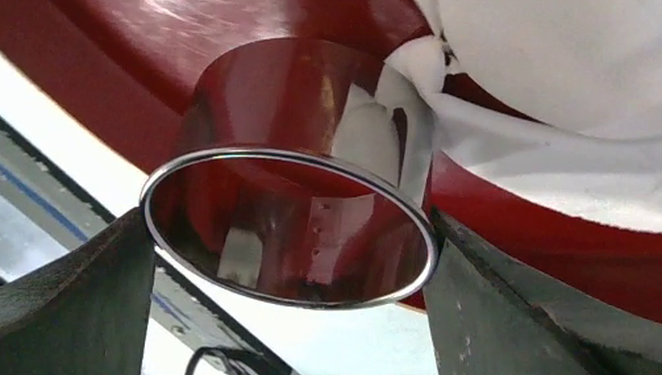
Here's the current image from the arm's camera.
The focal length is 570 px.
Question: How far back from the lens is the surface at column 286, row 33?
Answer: about 14.9 cm

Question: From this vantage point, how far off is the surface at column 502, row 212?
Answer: about 16.8 cm

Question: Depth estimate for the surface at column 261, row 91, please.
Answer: about 11.6 cm

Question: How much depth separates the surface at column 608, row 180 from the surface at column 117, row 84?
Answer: about 6.5 cm

